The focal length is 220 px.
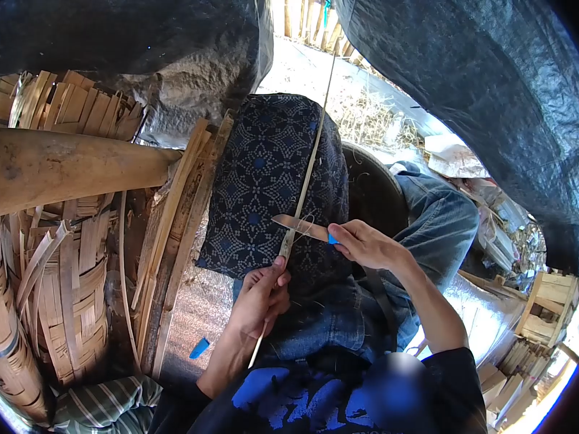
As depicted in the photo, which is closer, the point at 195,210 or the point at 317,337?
the point at 317,337

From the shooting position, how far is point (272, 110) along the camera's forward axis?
1.149 ft

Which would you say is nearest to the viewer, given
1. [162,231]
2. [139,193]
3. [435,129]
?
[162,231]

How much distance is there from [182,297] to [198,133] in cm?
38.0

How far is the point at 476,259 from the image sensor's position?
110.4 centimetres

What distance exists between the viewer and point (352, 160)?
64.5cm

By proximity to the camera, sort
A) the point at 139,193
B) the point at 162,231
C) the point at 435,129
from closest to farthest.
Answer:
the point at 162,231 → the point at 139,193 → the point at 435,129

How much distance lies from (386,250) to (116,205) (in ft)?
1.885

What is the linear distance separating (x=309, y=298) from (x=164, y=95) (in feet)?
2.255

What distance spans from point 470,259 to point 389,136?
102.3 cm

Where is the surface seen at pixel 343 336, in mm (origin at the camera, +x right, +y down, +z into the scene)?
(75, 163, 266)

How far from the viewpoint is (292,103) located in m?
0.354

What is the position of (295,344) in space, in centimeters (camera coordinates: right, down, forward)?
(1.1, 18.4, 28.1)

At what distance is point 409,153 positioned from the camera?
1014 mm

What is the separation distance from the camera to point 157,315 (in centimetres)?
46.5

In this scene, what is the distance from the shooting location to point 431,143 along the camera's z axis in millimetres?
959

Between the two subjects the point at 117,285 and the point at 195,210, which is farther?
the point at 117,285

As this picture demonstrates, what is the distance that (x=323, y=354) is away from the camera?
11.70 inches

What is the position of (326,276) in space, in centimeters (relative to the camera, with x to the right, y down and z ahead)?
(5.9, 9.2, 33.4)

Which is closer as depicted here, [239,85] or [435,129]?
[239,85]

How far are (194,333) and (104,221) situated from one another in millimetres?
360

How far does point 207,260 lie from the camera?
33.1 centimetres

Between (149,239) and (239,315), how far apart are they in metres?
0.342
